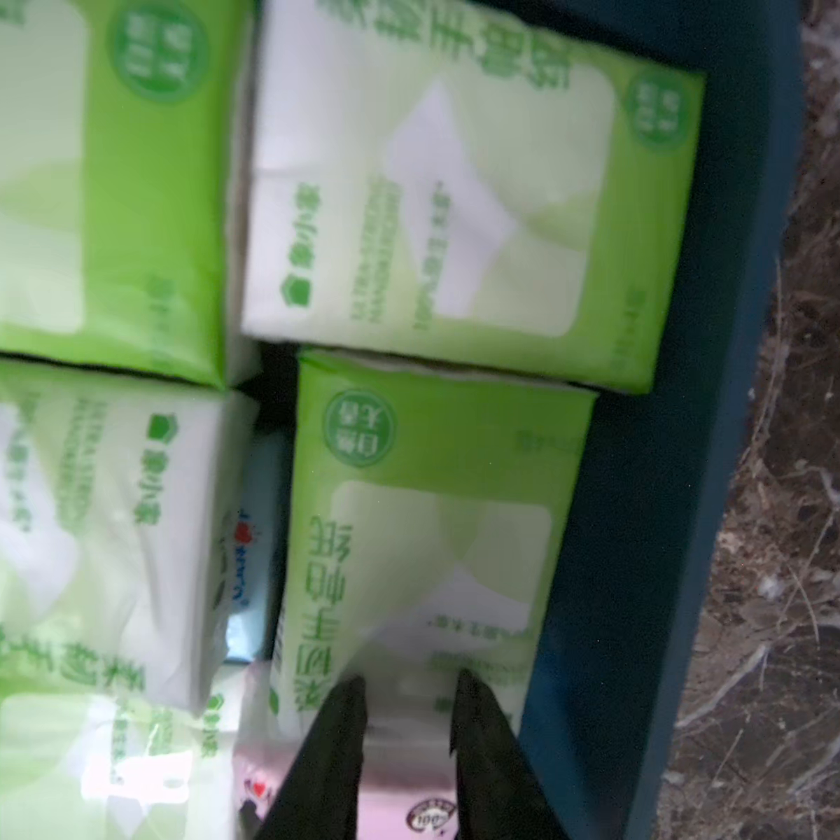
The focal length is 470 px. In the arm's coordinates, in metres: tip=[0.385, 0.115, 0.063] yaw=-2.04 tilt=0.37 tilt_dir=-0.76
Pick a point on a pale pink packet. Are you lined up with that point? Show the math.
Pale pink packet: pixel (407, 793)
Where the gripper would land: (406, 700)
Gap right in the picture ≈ 0.000 m
Gap up in the picture ≈ -0.018 m
Picture right, in the arm's axes = (cos(yaw), sin(yaw)) = (cos(-2.04), sin(-2.04)) = (-0.452, -0.892)
Picture up, in the arm's axes = (-sin(yaw), cos(yaw)) = (0.892, -0.452)
Move = gap right × picture right + gap up × picture up = 0.000 × (-0.452, -0.892) + (-0.018) × (0.892, -0.452) = (-0.016, 0.008) m
Target = tip + move = (0.385, 0.115) + (-0.016, 0.008) = (0.369, 0.123) m
Distance to move = √((-0.016)² + 0.008²) = 0.018 m
Lined up (within 0.02 m)? 0.018 < 0.02, so yes
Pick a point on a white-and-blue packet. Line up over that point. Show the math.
White-and-blue packet: pixel (257, 554)
Where the gripper would land: (406, 700)
Gap right in the picture ≈ -0.031 m
Gap up in the picture ≈ 0.024 m
Picture right, in the arm's axes = (cos(yaw), sin(yaw)) = (cos(-2.04), sin(-2.04)) = (-0.452, -0.892)
Picture up, in the arm's axes = (-sin(yaw), cos(yaw)) = (0.892, -0.452)
Move = gap right × picture right + gap up × picture up = -0.031 × (-0.452, -0.892) + 0.024 × (0.892, -0.452) = (0.035, 0.017) m
Target = tip + move = (0.385, 0.115) + (0.035, 0.017) = (0.420, 0.132) m
Distance to move = √(0.035² + 0.017²) = 0.039 m
Lined up to begin with (within 0.02 m)? 0.039 ≥ 0.02, so no
